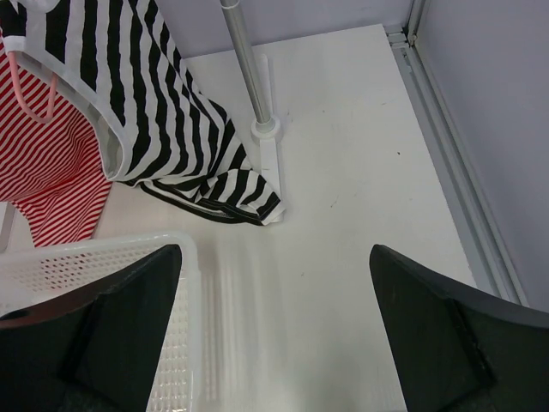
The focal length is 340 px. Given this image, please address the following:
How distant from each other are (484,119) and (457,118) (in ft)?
0.255

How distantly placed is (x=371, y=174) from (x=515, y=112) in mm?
216

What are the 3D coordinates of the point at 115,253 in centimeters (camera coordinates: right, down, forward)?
(-22.6, 6.1, 46.5)

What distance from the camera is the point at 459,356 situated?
0.079 metres

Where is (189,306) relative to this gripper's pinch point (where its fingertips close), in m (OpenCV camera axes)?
(-0.104, 0.097, 0.251)

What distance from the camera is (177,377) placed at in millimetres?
462

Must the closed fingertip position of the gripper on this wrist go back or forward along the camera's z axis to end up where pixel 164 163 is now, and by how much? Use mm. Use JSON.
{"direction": "forward", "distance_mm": 273}

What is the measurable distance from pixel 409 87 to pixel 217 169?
40.0 centimetres

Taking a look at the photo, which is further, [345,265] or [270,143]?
[270,143]

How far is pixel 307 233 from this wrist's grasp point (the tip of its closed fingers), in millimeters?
385

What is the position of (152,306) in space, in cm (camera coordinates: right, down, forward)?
(-4.4, 3.4, 11.8)

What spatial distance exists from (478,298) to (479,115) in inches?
22.46

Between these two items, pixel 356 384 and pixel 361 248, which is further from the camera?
pixel 361 248

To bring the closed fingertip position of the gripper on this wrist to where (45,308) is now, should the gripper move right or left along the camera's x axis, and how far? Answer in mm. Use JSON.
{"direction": "left", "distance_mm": 54}

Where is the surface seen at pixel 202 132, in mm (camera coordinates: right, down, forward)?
(-117, -120, 522)

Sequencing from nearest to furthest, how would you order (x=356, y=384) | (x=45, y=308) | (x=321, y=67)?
(x=45, y=308) < (x=356, y=384) < (x=321, y=67)

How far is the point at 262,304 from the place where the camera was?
493mm

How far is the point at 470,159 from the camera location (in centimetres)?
58.2

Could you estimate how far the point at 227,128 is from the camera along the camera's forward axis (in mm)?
601

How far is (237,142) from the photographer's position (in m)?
0.605

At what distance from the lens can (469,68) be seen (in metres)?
0.554

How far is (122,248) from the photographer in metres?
0.455

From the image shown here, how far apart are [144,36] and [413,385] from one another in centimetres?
53.2

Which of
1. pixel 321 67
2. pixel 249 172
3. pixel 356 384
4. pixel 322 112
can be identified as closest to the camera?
pixel 356 384

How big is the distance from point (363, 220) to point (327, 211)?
0.058 meters

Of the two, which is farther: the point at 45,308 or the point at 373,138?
the point at 373,138

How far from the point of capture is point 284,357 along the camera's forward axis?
1.505ft
